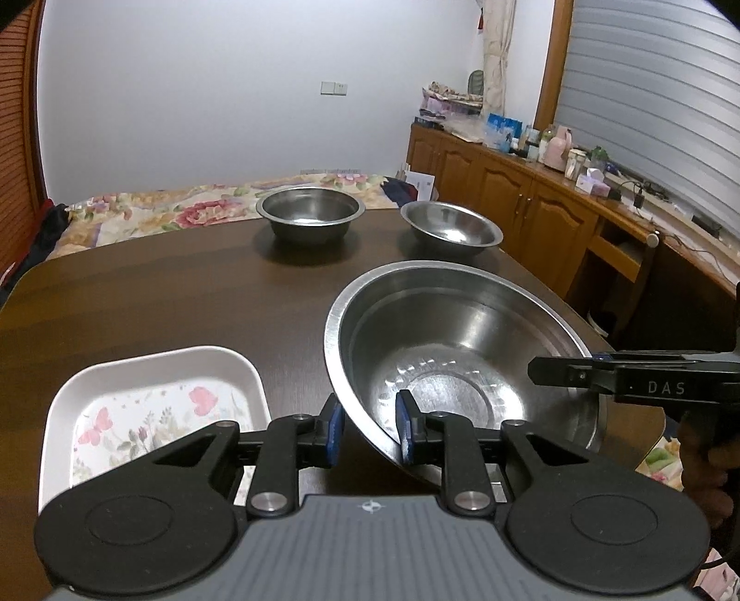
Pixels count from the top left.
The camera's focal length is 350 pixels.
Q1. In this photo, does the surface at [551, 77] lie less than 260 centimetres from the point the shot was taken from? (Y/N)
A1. Y

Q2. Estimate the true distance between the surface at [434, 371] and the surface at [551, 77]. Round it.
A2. Best guess: 200 centimetres.

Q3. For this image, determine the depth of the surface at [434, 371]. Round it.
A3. 21 centimetres from the camera.

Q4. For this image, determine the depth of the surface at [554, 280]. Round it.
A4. I'd say 128 centimetres.

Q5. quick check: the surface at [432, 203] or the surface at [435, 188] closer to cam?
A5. The surface at [432, 203] is the nearer one.

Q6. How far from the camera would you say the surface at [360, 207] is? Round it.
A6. It's 38 centimetres away.

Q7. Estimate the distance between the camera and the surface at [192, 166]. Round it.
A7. 167 centimetres from the camera.

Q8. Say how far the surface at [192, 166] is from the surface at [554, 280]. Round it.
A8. ~200 centimetres

